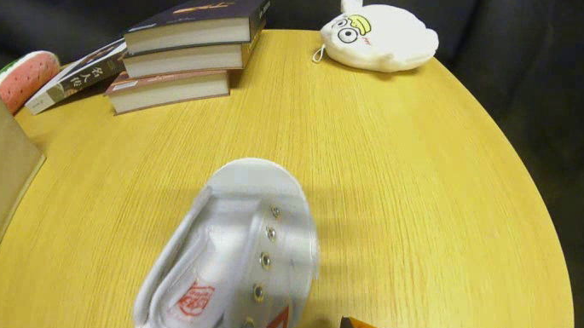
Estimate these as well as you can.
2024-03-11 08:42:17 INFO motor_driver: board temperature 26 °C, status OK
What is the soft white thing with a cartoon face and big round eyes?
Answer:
A plush toy
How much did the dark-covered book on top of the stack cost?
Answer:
The photo doesn't show what the book cost.
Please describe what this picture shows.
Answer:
A yellowish wooden table with a curved edge stands against a dark background. Toward the back are some books, a white plush toy with a cartoon face, and a red rounded item at the left. A blurry silver-white object with a row of metal eyelets is in the foreground.
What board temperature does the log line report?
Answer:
The log line reports a board temperature of 26 °C.
From the camera, how far is pixel (57, 249)? A rough figure will do.
Answer:
About 19 centimetres.
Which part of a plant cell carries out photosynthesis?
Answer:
The chloroplast
